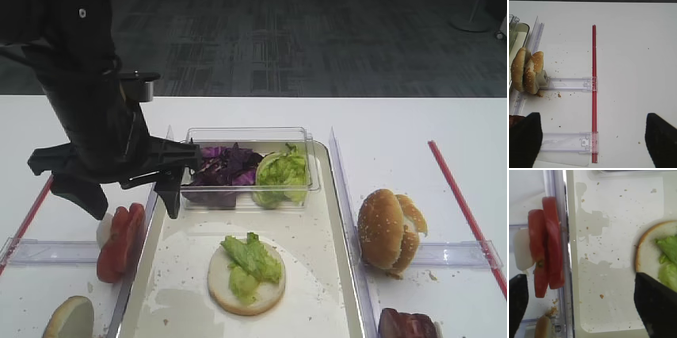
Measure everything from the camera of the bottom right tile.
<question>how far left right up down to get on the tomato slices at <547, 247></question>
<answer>Before approaching the tomato slices at <547, 247>, the arm must first move 3.2 cm to the left and 1.0 cm up.</answer>
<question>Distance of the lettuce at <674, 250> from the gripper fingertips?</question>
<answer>The lettuce at <674, 250> sits 12.6 cm from the gripper's fingertips.</answer>
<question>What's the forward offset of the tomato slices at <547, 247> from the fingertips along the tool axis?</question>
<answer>Along where the gripper points, the separation between its tips and the tomato slices at <547, 247> is 4.6 cm.</answer>
